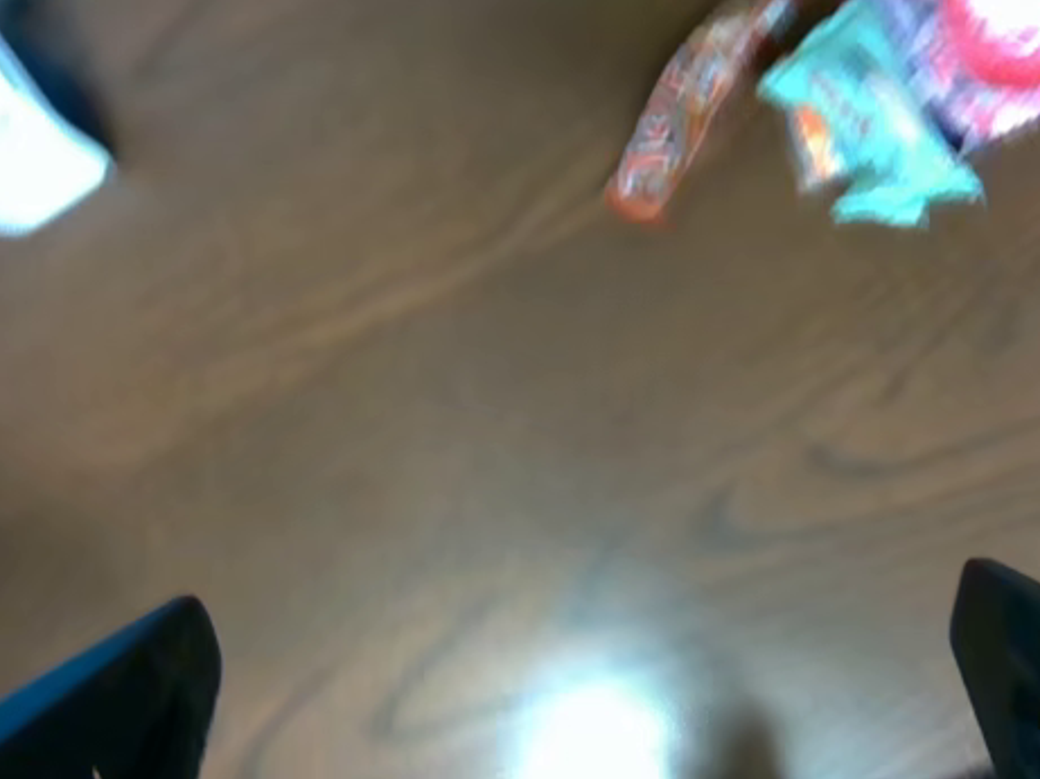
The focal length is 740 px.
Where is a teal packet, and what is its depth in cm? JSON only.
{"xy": [842, 75], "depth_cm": 38.1}
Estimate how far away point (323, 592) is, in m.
0.460
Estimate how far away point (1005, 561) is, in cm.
40.6
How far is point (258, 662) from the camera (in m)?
0.462
